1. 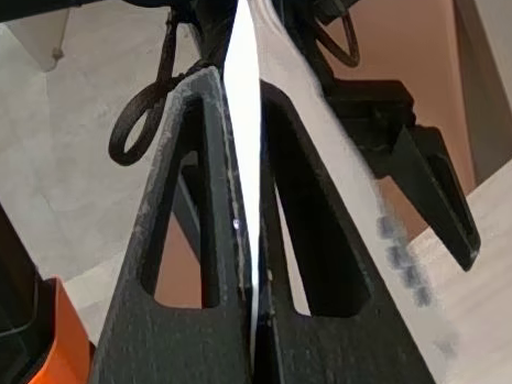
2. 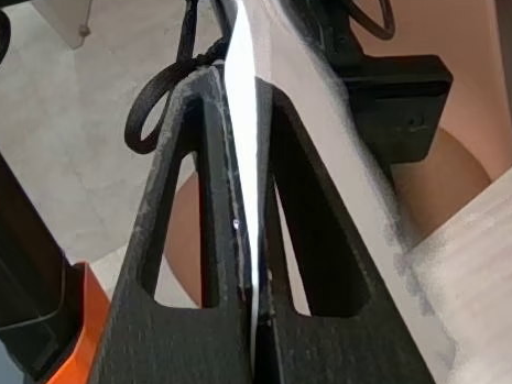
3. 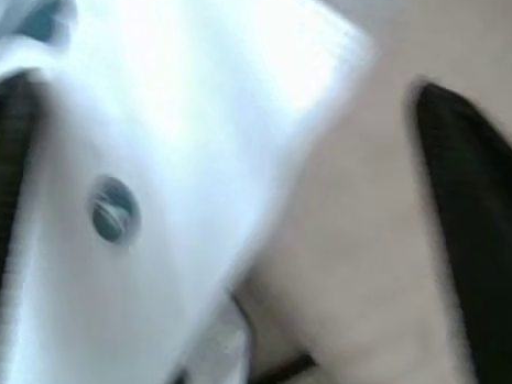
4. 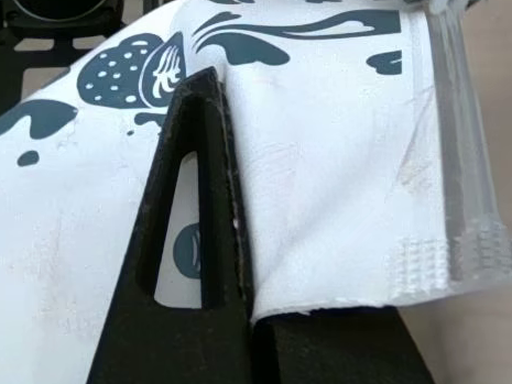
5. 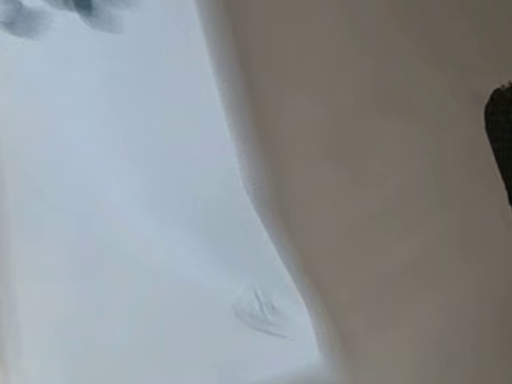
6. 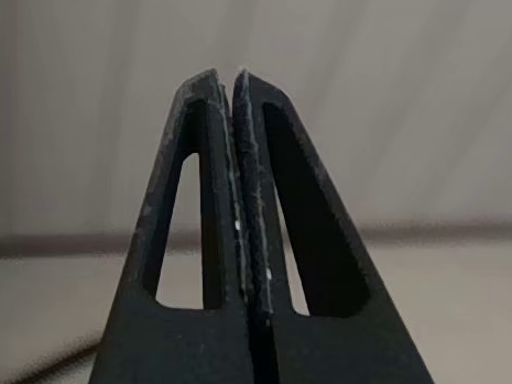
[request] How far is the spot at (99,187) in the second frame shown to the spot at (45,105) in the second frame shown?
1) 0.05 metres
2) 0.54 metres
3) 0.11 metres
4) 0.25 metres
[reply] 2
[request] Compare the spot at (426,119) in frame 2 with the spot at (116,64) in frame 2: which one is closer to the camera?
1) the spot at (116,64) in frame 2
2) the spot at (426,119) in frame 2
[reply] 2
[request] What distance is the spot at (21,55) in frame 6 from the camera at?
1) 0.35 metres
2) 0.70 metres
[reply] 2
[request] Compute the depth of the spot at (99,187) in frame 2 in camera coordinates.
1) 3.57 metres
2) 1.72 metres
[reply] 2
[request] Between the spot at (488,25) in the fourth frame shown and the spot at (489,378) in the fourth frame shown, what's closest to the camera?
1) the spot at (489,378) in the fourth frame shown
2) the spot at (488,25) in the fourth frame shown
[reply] 1
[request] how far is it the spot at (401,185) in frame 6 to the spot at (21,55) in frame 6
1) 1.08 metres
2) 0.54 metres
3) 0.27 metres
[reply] 2
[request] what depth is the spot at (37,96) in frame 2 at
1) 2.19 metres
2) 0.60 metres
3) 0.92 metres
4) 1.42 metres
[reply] 1
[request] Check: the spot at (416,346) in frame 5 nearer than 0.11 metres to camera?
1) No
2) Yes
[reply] 1
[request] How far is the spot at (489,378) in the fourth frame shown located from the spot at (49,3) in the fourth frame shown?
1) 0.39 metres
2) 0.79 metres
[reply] 1
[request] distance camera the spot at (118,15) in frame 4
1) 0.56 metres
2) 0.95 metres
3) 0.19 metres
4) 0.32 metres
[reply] 1
